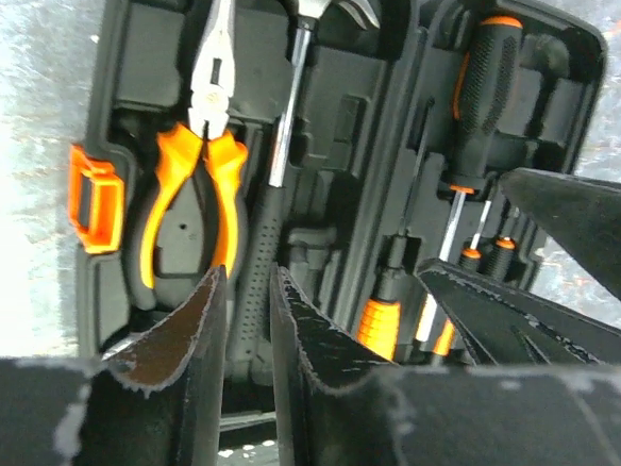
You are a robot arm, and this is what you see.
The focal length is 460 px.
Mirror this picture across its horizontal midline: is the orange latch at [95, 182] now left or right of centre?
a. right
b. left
b.
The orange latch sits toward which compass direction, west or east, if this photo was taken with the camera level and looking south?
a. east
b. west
a.
